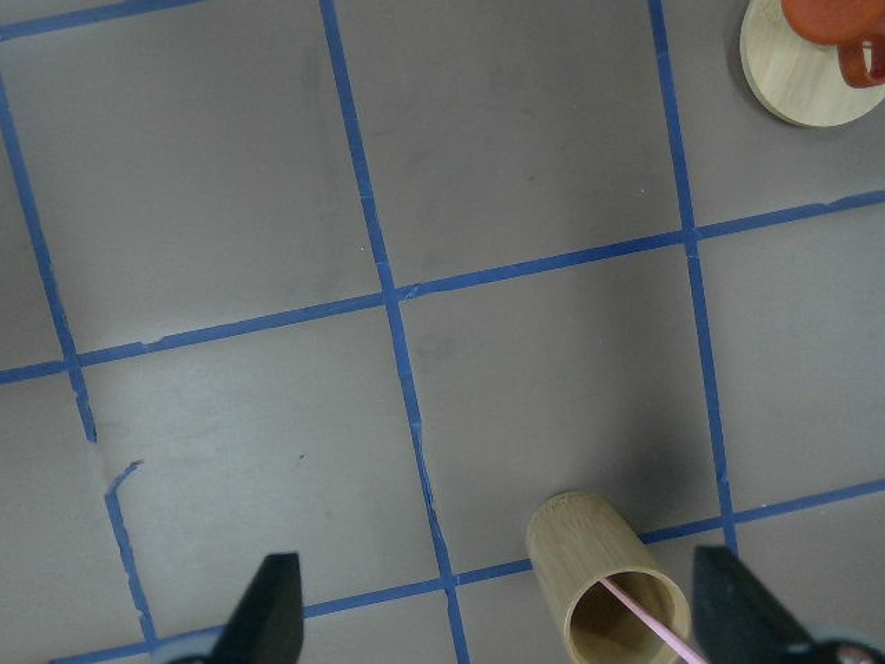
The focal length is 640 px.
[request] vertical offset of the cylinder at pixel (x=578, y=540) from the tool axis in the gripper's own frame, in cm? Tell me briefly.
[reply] Move 11.4 centimetres down.
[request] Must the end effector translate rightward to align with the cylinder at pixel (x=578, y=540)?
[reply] yes
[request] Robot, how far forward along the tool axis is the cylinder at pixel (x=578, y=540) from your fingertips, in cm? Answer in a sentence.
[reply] Only counting the approach direction, the cylinder at pixel (x=578, y=540) is forward of the fingertip plane by 27.9 centimetres.
